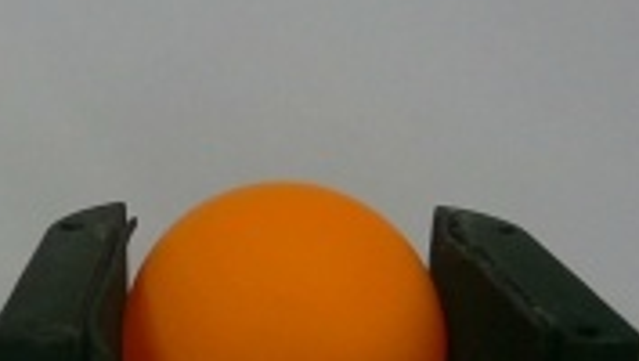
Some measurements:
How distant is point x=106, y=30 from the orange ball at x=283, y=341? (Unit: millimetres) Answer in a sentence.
The segment joining the orange ball at x=283, y=341 and point x=106, y=30 has a length of 127 millimetres.

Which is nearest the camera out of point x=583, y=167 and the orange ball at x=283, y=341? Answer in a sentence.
Measured from the camera, the closer of point x=583, y=167 and the orange ball at x=283, y=341 is the orange ball at x=283, y=341.

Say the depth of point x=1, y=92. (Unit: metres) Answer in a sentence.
Point x=1, y=92 is at a depth of 0.170 metres.

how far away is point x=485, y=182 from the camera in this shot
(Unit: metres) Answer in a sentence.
Point x=485, y=182 sits 0.185 metres from the camera.

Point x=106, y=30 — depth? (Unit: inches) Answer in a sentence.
The z-distance from the camera to point x=106, y=30 is 7.3 inches.

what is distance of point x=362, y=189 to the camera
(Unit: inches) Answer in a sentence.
The distance between the lens and point x=362, y=189 is 7.0 inches.

